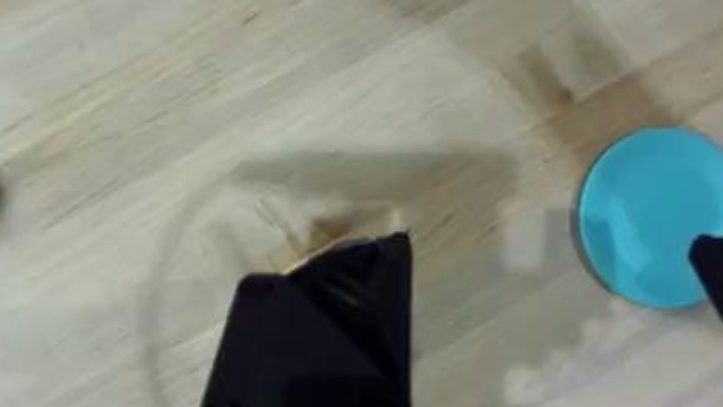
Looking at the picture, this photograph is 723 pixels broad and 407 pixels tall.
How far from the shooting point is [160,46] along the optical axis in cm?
39.3

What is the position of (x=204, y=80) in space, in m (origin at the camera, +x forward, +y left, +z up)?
(0.393, 0.096, 0.076)

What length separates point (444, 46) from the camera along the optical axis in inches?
15.52

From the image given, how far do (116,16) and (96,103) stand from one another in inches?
2.17

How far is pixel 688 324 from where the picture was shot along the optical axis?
0.387 m

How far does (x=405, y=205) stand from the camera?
390 mm

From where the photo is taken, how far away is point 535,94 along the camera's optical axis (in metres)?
0.393

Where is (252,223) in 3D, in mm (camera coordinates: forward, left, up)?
(389, 66, -13)

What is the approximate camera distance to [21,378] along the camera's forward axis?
38.4 cm

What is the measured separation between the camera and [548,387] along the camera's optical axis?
1.263 feet

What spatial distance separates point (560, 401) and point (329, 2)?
292 millimetres

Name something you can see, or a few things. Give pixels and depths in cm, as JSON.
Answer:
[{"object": "table", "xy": [128, 79], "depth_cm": 39.2}]

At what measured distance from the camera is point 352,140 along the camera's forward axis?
1.283ft

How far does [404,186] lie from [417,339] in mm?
96

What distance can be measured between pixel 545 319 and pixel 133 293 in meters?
0.255
